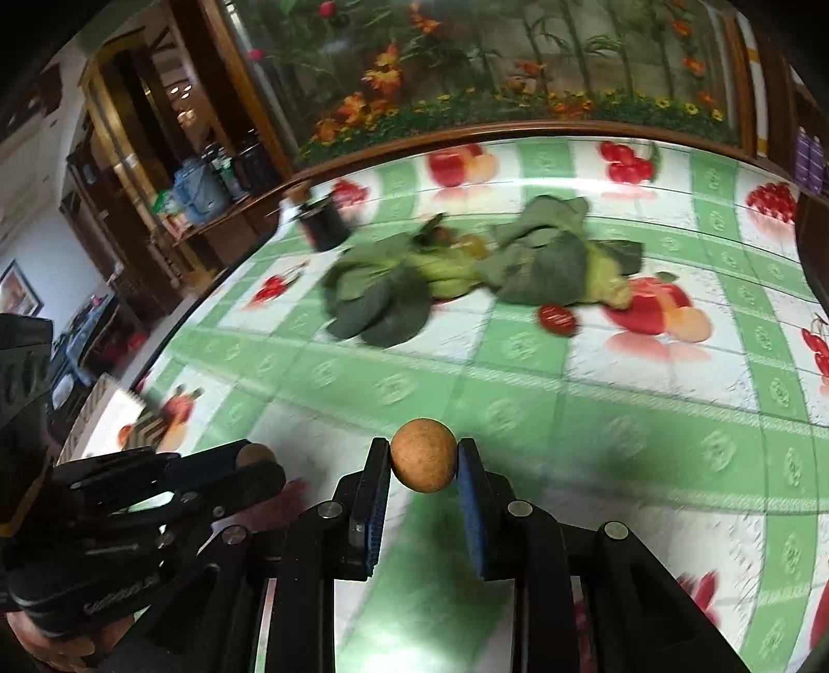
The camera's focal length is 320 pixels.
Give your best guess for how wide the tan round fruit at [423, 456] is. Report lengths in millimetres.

The tan round fruit at [423, 456]: about 24 millimetres.

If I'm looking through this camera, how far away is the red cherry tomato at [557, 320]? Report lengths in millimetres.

The depth is 181 millimetres.

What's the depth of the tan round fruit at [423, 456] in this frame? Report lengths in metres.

Roughly 0.107 metres.

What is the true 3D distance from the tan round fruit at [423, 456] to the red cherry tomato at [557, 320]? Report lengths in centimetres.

It's about 12.7 centimetres.

